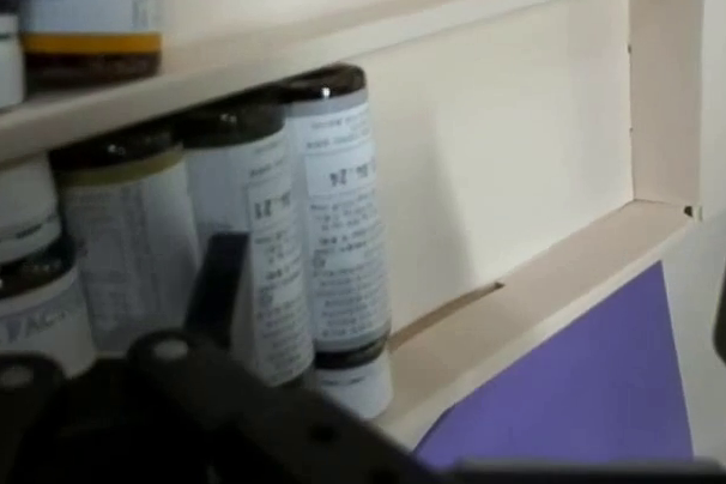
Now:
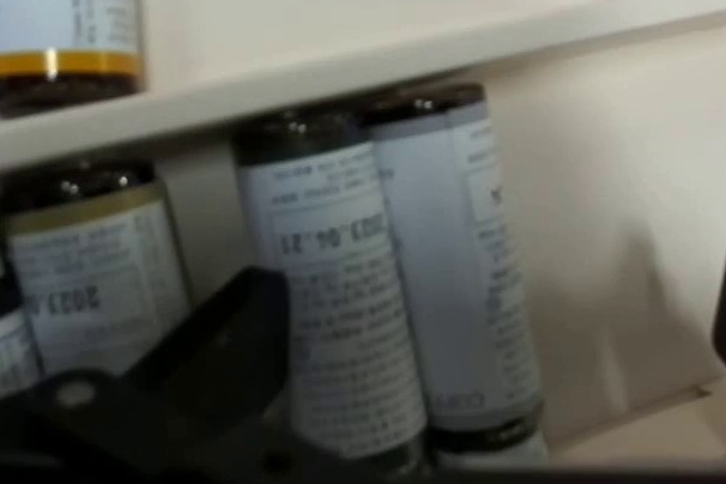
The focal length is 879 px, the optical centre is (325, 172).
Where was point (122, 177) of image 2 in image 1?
moved
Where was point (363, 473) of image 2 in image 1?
on the gripper
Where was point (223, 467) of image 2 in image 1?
on the gripper
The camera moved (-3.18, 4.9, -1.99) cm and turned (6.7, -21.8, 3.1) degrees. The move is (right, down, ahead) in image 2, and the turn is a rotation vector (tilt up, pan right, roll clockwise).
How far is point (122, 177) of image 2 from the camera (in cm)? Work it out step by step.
In image 1: it moved, so can't triangulate
Depth: about 13.8 cm
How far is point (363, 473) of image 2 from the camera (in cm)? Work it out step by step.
In image 1: it moves with the camera, so can't triangulate
Depth: about 8.6 cm
